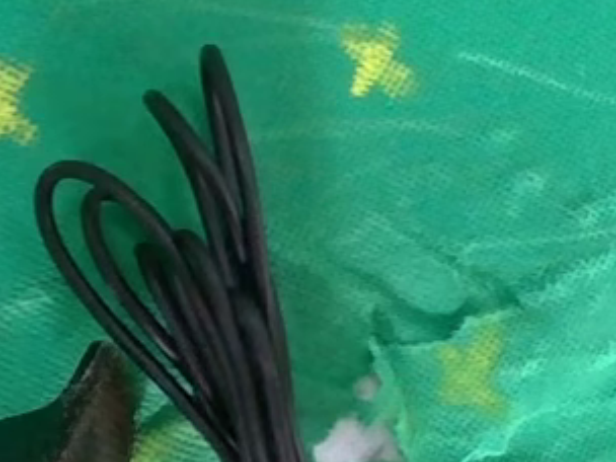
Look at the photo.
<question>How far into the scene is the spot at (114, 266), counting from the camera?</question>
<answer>14.4 cm</answer>
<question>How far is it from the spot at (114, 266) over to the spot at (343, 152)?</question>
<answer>4.4 cm</answer>
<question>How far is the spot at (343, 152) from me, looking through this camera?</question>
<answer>15.7 cm</answer>
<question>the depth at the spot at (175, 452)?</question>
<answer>14.7 cm</answer>
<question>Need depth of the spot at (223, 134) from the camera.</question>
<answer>14.8 cm</answer>
